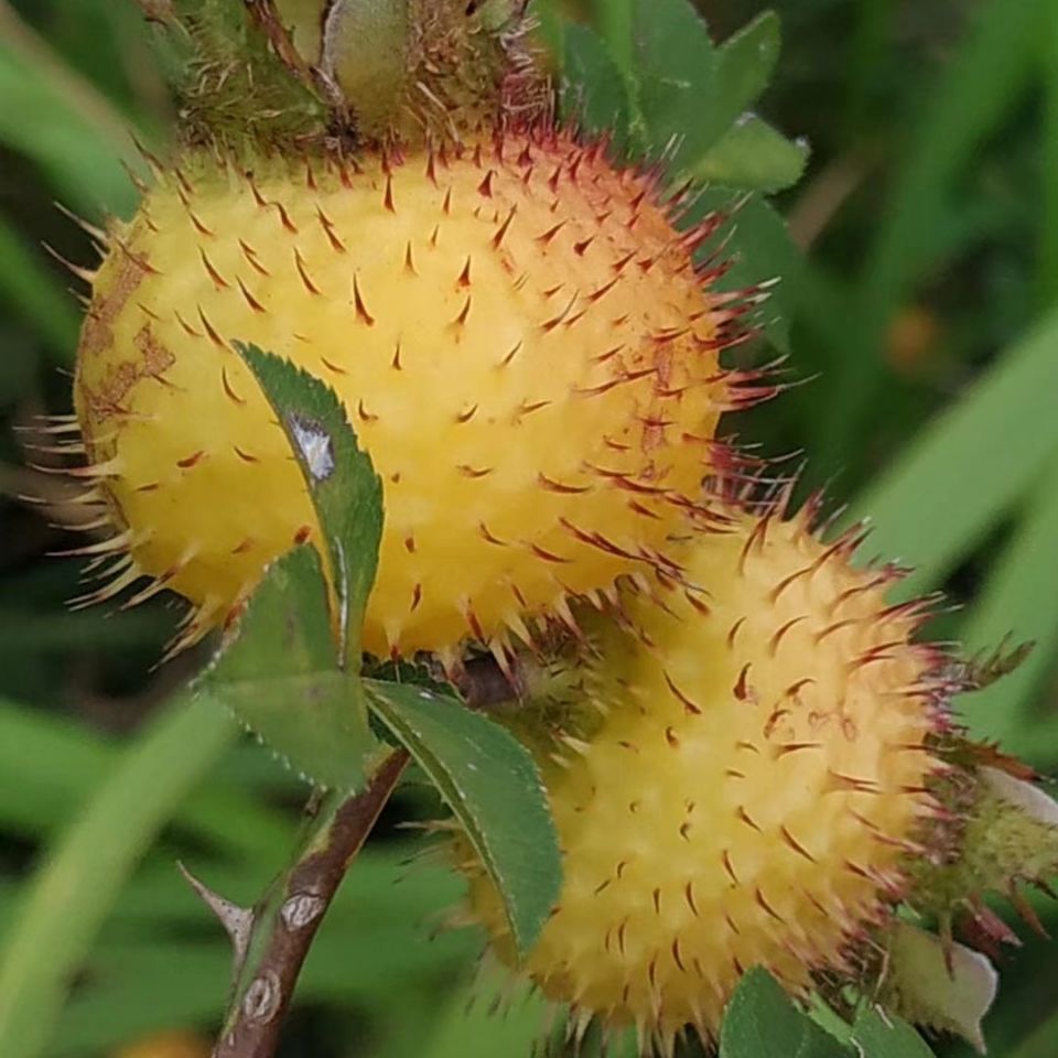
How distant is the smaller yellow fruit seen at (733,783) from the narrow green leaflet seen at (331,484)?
1.5 inches
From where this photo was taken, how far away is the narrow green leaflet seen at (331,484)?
5.1 inches
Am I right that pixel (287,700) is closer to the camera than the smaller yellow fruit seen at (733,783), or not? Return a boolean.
True
